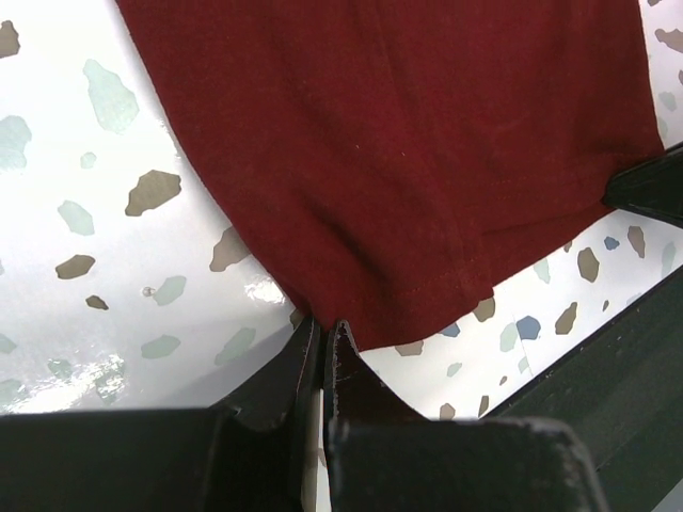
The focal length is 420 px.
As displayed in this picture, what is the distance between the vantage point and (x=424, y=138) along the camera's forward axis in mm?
162

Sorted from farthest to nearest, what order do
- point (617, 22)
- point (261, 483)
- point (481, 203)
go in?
point (617, 22) → point (481, 203) → point (261, 483)

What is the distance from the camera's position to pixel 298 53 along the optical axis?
13.9 centimetres

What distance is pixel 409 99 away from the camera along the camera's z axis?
0.159 m

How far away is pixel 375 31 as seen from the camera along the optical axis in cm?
15.0

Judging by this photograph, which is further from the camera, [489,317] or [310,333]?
[489,317]

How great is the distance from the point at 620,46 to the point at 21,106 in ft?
0.796

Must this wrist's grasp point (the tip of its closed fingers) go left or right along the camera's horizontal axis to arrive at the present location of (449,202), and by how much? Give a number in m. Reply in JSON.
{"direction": "right", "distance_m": 0.048}

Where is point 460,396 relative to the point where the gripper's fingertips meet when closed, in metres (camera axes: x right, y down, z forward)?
(0.057, 0.035, 0.033)

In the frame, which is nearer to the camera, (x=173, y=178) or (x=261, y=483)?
(x=261, y=483)

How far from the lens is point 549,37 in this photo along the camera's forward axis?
18.6 centimetres

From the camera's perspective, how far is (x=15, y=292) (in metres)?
0.116

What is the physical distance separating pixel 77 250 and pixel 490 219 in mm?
150

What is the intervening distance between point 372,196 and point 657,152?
152 millimetres

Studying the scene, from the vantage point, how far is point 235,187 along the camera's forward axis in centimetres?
13.5

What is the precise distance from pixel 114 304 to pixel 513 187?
0.521ft

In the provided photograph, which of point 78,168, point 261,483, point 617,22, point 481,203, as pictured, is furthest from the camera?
point 617,22

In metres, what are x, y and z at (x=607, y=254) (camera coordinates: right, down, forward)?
(0.136, -0.003, 0.216)

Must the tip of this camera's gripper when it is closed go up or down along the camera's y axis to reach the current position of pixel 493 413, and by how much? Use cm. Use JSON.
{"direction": "down", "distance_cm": 4.5}

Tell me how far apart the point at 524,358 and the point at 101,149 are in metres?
0.190

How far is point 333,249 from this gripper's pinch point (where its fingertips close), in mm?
28

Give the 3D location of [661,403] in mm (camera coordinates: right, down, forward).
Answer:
(178, 82, 233)

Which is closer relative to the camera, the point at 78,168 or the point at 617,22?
the point at 78,168

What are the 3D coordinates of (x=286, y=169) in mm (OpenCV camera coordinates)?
(-21, -30, 140)

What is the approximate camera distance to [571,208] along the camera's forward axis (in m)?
0.191

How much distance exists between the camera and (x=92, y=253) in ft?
0.405

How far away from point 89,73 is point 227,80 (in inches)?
1.55
